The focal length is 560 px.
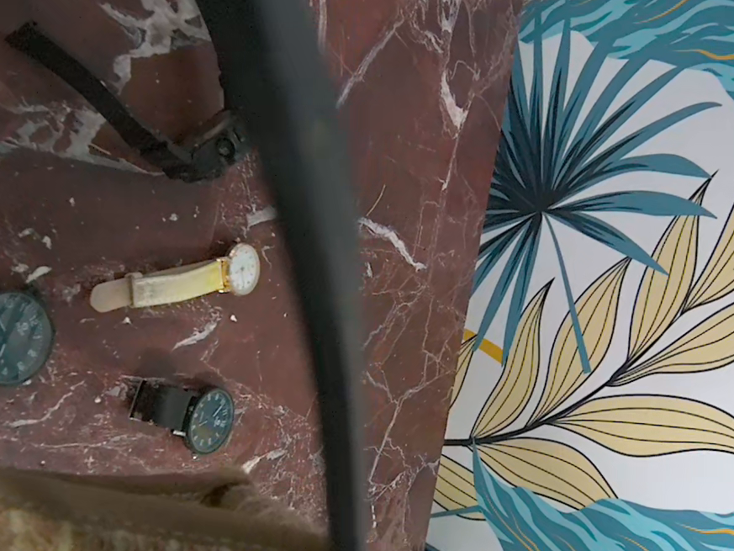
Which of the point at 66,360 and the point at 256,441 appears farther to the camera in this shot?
the point at 256,441

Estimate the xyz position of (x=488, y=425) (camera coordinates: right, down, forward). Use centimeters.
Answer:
(16.1, 18.7, 72.4)

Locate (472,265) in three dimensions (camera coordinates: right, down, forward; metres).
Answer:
(0.128, -0.008, 0.677)

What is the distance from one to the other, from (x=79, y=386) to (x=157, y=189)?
0.106 meters

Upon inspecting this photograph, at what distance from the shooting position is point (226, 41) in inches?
2.50

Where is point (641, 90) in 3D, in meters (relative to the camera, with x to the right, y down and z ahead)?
(0.323, -0.200, 0.675)

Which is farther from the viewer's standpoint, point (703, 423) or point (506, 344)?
point (506, 344)

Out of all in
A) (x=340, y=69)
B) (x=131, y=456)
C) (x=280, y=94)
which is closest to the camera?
(x=280, y=94)

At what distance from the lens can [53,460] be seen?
0.939 feet

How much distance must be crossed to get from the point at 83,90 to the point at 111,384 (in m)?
0.138

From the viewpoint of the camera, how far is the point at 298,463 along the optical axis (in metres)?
0.449

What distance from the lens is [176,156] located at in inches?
11.27

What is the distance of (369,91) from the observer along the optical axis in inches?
18.40

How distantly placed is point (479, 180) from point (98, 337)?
0.468 m

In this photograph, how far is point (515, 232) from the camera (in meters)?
0.736

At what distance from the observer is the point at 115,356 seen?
1.011ft

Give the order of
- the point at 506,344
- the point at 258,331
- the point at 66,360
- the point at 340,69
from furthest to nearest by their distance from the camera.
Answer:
1. the point at 506,344
2. the point at 340,69
3. the point at 258,331
4. the point at 66,360

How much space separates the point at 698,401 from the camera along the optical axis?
593mm

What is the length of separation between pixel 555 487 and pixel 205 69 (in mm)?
580

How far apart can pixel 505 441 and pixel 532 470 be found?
0.048m

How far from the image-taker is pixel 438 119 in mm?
561

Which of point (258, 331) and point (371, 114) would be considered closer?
point (258, 331)

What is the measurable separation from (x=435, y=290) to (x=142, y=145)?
37.6 cm
